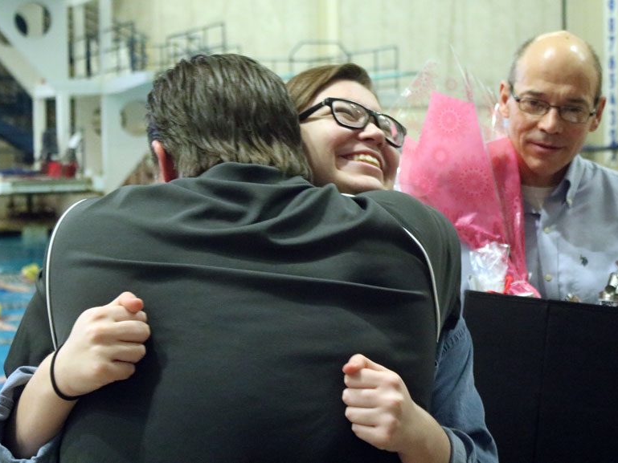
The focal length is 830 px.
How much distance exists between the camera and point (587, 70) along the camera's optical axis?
201 centimetres

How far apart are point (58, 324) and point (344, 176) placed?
22.6 inches

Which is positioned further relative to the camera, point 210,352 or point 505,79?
point 505,79

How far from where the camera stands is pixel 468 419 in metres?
1.22

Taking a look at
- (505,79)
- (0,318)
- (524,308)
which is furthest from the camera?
(0,318)

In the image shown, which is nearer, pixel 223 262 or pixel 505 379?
pixel 223 262

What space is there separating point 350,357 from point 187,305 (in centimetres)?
21

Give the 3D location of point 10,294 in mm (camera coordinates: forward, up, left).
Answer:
(8707, -662, 3110)

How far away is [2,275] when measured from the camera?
32.1ft

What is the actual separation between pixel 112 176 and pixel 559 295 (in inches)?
514

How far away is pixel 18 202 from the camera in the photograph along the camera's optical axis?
16333 mm

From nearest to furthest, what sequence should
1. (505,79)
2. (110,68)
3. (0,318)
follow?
(505,79)
(0,318)
(110,68)

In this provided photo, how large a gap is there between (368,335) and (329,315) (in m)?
0.05

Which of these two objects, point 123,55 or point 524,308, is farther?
point 123,55

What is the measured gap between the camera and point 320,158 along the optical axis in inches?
58.0

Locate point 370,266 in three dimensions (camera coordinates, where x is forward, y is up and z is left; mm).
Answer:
(1038, -44, -77)

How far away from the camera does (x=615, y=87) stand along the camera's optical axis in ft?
41.0

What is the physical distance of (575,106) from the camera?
2025 millimetres

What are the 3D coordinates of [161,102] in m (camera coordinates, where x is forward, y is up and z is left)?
(1.19, 0.19, 0.21)

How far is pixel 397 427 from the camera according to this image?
39.3 inches

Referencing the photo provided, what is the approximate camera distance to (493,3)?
15.5 metres

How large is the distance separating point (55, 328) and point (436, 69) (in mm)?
1409

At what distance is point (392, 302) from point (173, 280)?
0.89 ft
